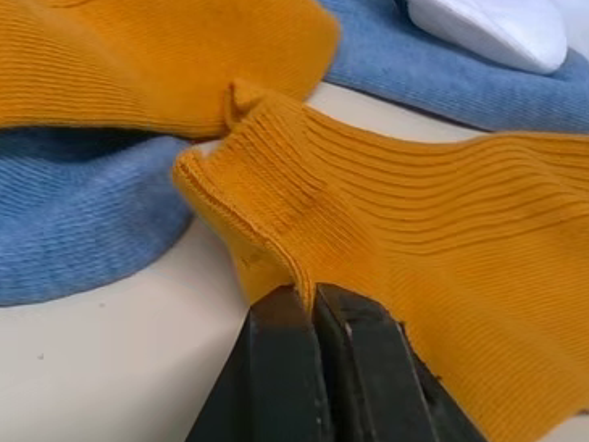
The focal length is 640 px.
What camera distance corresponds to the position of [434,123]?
194 millimetres

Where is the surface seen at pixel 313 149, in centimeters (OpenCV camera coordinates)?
(0.4, -1.5, 13.3)

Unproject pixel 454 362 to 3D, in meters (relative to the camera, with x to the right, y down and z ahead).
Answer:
(0.029, 0.026, 0.116)

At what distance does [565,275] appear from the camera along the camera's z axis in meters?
0.15

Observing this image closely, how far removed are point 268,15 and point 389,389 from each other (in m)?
0.12

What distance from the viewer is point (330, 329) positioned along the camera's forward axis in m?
0.08

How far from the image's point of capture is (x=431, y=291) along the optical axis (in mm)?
128

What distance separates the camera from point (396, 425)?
6.3 cm

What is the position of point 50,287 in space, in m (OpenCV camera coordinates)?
(-0.039, 0.011, 0.100)

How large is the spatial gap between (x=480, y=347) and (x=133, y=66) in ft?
0.30

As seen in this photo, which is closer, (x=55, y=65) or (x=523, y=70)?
(x=55, y=65)

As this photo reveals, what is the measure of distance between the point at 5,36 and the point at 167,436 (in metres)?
0.07

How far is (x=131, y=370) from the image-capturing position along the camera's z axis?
0.320ft

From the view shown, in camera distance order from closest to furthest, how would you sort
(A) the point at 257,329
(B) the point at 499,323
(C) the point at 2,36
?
1. (A) the point at 257,329
2. (C) the point at 2,36
3. (B) the point at 499,323

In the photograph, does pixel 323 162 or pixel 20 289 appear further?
pixel 323 162

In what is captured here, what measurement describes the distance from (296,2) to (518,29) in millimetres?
101

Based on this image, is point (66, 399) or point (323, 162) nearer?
point (66, 399)

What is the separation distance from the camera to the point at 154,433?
92mm

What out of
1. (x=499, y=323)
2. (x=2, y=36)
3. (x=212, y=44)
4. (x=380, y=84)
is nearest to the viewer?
(x=2, y=36)

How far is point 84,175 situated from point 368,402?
0.08m

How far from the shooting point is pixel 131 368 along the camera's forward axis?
0.321 ft

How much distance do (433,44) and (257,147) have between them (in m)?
0.11

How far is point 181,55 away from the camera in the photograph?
150 mm
